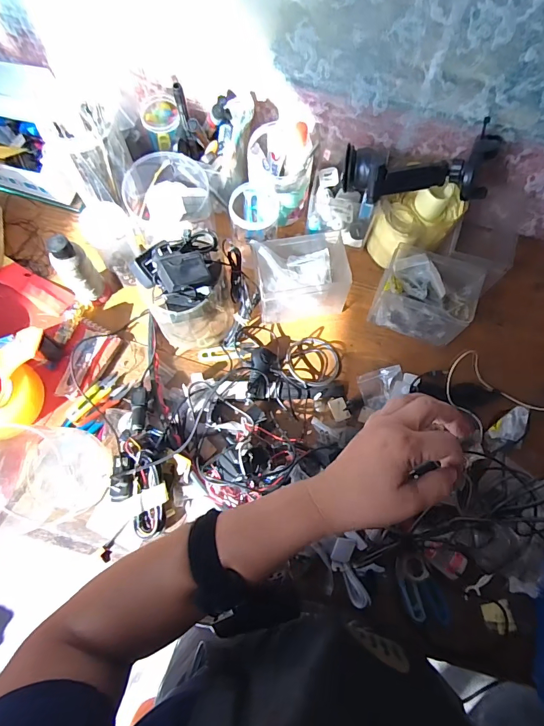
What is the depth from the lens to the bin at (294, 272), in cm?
62.1
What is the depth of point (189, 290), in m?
0.51
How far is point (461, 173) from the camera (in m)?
0.52
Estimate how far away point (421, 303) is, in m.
0.57
